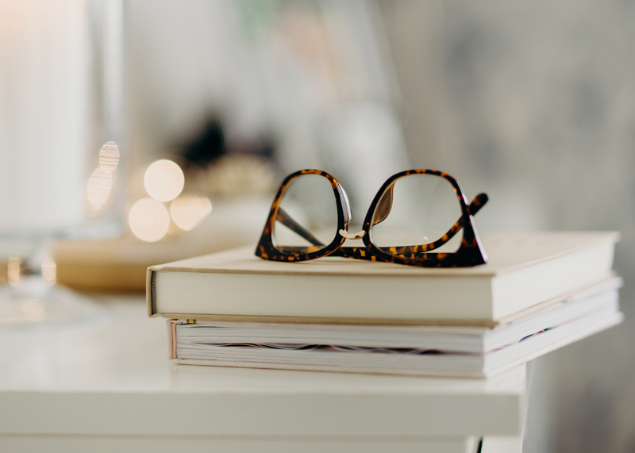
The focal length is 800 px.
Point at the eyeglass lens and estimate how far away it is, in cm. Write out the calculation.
Location: (417, 214)
Endpoints: (371, 227), (459, 203)
Size in pixels = sqrt((459 - 371)**2 + (227 - 203)**2) = 91 px
Physical size ~ 5.7 cm
Distance from the camera = focal length * physical size / size in pixels = 800 * 5.7 / 91 = 50.1 cm
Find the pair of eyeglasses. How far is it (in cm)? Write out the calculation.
Location: (384, 225)
Endpoints: (267, 220), (473, 224)
Size in pixels = sqrt((473 - 267)**2 + (224 - 220)**2) = 206 px
Physical size ~ 12.9 cm
Distance from the camera = focal length * physical size / size in pixels = 800 * 12.9 / 206 = 50.1 cm
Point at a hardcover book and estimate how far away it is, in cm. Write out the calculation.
Location: (384, 286)
Endpoints: (149, 298), (609, 273)
Size in pixels = sqrt((609 - 149)**2 + (298 - 273)**2) = 461 px
Physical size ~ 26.3 cm
Distance from the camera = focal length * physical size / size in pixels = 800 * 26.3 / 461 = 45.6 cm
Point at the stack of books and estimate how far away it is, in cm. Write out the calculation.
Location: (389, 308)
Endpoints: (151, 316), (615, 296)
Size in pixels = sqrt((615 - 151)**2 + (316 - 296)**2) = 464 px
Physical size ~ 26.7 cm
Distance from the camera = focal length * physical size / size in pixels = 800 * 26.7 / 464 = 46.0 cm
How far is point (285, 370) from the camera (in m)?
0.467
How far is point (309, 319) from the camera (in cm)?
45.0
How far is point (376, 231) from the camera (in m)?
0.484
